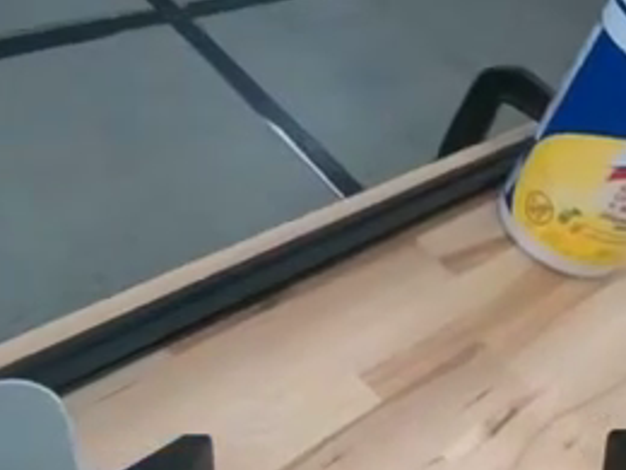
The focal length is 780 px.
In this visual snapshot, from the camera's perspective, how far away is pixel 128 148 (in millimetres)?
1833

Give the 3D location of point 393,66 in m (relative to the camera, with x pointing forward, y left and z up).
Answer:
(2.370, -0.242, 0.494)

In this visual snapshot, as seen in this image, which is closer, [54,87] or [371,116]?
[54,87]

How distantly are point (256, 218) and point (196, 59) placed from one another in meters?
0.60

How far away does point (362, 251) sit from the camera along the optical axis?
0.53 metres

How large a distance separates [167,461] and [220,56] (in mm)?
2161

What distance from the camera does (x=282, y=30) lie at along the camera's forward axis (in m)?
2.36

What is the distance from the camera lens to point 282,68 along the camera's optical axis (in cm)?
222.0

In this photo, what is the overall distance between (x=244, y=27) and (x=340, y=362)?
198.4cm

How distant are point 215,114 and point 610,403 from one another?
5.325ft

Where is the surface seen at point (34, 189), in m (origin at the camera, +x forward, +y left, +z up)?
(1.675, 0.580, 0.092)

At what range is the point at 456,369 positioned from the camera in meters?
0.48

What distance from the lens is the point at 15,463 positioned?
343 mm

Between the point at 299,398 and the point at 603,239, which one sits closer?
the point at 299,398

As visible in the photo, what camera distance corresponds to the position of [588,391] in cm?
49.3

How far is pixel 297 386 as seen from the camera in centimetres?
44.3

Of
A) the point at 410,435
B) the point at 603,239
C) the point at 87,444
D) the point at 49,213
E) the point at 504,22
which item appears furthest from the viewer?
the point at 504,22

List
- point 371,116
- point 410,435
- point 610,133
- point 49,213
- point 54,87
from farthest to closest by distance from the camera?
1. point 371,116
2. point 54,87
3. point 49,213
4. point 610,133
5. point 410,435

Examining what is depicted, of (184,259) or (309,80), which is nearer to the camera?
(184,259)

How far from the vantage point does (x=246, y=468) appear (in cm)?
40.0

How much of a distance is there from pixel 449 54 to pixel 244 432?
2.24 meters

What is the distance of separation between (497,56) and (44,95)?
1.41 metres

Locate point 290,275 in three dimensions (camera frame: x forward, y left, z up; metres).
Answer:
(0.490, 0.014, -0.026)
